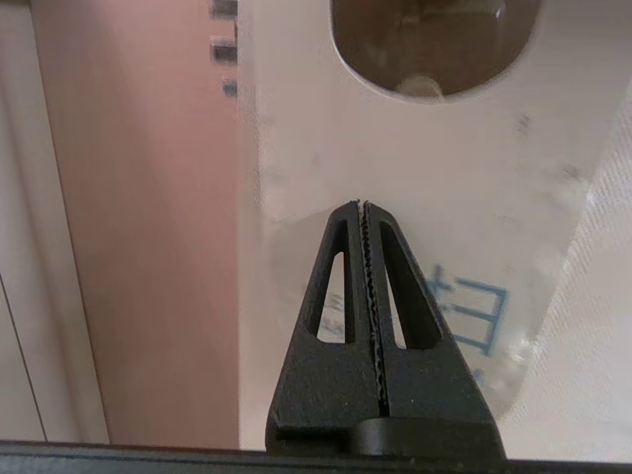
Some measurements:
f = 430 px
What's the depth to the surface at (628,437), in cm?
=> Approximately 17.2 cm.
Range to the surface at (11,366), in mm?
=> I'd estimate 481 mm.
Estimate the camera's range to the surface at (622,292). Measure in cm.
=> The camera is 15.2 cm from the surface at (622,292).
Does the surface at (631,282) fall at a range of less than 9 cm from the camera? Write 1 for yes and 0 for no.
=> 0
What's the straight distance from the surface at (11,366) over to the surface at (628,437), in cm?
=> I'd say 56.8 cm.
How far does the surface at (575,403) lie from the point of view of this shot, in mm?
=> The depth is 174 mm.
